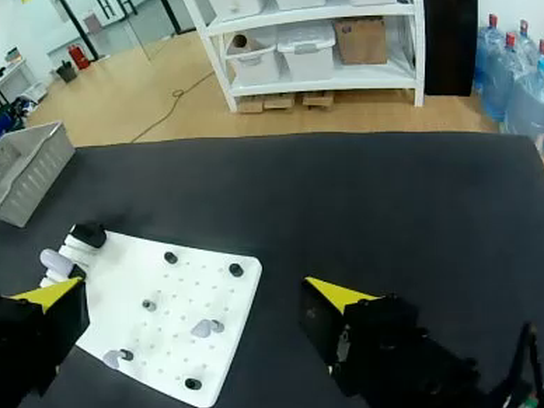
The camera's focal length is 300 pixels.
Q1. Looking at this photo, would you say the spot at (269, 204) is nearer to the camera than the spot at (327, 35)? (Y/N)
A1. Y

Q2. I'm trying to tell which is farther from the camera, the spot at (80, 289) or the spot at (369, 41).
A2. spot at (369, 41)

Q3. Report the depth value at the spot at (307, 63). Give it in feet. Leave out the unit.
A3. 4.8

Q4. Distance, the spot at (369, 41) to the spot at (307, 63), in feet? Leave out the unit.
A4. 1.3

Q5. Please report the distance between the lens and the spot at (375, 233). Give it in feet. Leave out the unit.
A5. 1.0

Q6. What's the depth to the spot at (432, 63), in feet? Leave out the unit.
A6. 4.4

